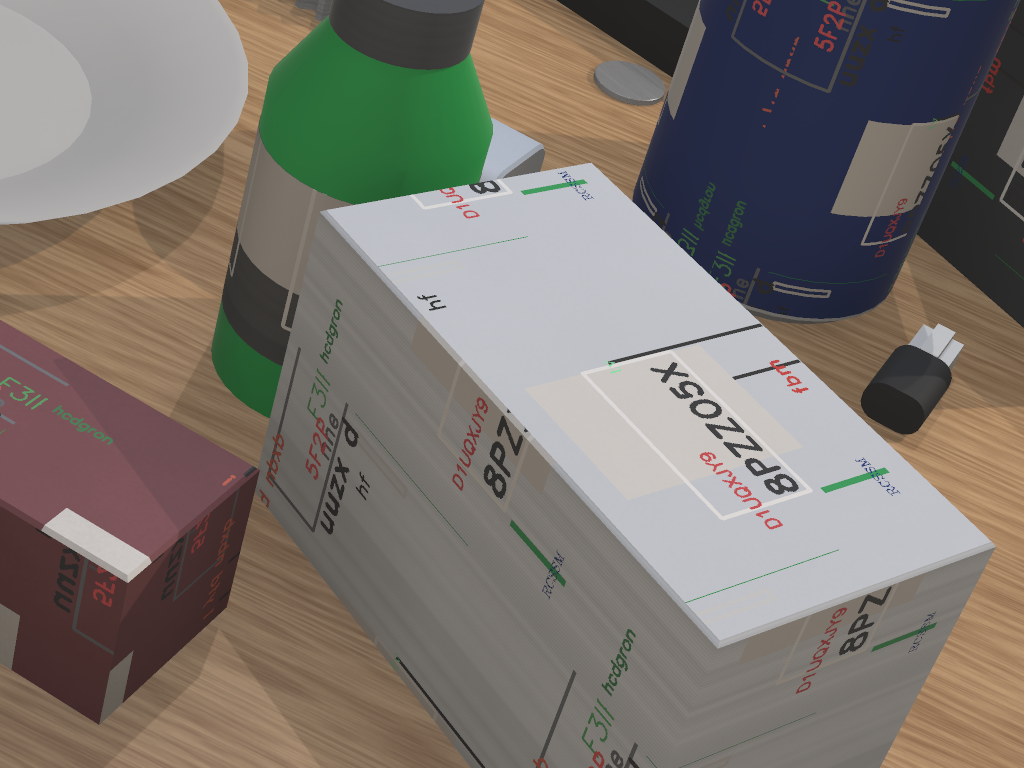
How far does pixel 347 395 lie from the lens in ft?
1.384

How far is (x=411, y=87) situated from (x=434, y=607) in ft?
0.345

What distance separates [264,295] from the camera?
0.465m

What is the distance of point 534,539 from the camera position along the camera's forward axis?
38.2cm

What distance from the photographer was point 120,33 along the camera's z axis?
572 mm

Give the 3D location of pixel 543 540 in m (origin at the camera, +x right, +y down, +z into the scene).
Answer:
(0.006, 0.027, 0.380)

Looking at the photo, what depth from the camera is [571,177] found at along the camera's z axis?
448mm

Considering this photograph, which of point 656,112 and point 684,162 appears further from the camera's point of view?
point 656,112

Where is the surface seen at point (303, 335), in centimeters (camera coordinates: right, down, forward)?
(-4.1, -1.0, 43.0)

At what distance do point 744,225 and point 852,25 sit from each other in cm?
6.1

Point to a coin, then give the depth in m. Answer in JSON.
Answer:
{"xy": [629, 83], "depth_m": 0.638}

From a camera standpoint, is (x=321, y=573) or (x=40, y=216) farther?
(x=40, y=216)

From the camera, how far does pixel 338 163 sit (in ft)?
1.441

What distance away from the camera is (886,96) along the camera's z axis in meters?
0.517

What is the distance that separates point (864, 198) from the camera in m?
0.536

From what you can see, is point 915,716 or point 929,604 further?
point 915,716

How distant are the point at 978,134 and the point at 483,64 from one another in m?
0.143

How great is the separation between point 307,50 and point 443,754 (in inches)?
5.72
